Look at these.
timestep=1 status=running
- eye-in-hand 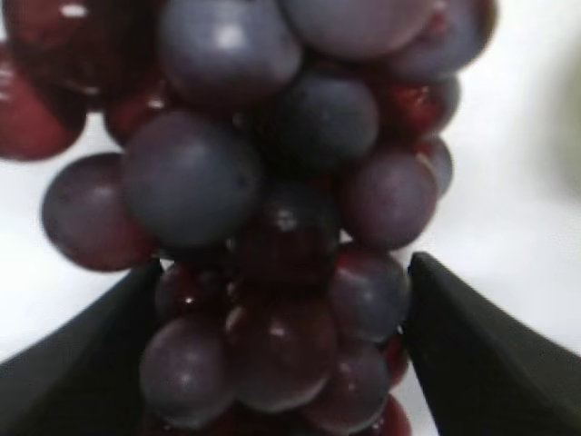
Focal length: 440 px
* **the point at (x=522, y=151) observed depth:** 5.0 inches.
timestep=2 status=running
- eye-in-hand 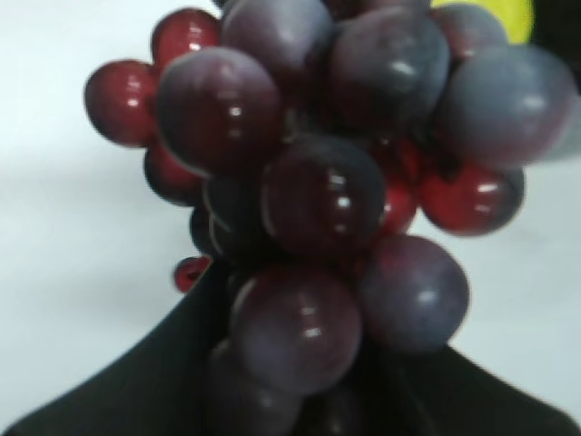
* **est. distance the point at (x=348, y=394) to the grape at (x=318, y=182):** 1.6 inches.
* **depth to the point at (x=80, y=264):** 10.0 inches.
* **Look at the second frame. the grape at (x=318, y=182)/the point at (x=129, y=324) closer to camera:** The grape at (x=318, y=182).
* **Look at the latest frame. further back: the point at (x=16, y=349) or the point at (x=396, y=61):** The point at (x=16, y=349).
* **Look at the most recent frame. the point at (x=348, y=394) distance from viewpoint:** 3.2 inches.
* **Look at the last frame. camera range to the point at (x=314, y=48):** 3.2 inches.
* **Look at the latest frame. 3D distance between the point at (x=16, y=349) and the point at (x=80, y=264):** 2.6 inches.
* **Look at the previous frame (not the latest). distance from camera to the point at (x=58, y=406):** 2.6 inches.
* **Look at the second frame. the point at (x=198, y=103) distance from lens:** 2.9 inches.
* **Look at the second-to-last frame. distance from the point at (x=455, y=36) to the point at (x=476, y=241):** 3.3 inches.
